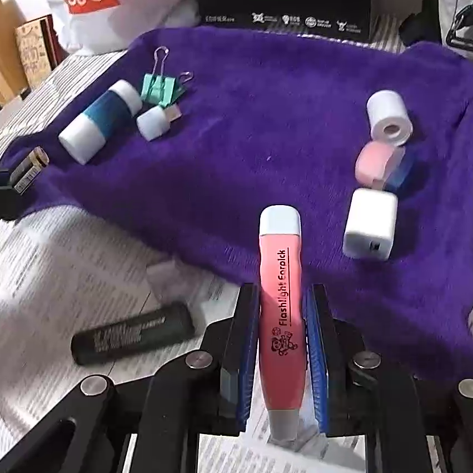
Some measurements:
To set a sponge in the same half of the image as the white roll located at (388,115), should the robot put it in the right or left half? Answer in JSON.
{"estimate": "right"}
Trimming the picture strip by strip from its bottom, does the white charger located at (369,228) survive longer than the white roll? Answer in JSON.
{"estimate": "no"}
